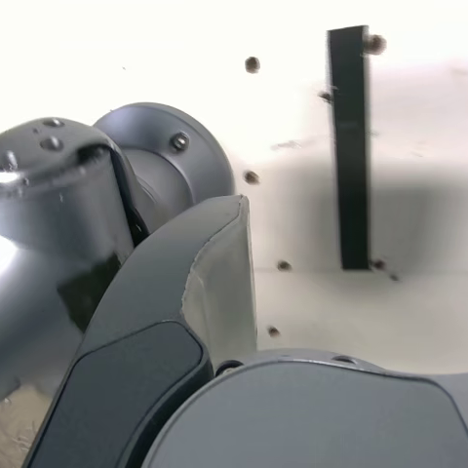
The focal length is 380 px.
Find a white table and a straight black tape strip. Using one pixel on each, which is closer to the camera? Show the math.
White table: at (461, 328), depth: about 26.8 cm
Straight black tape strip: at (351, 150), depth: about 22.0 cm
Comparison: 22.0 < 26.8
Closer: straight black tape strip
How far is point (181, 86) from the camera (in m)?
0.223
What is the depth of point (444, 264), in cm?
24.5
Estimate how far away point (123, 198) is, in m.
0.169
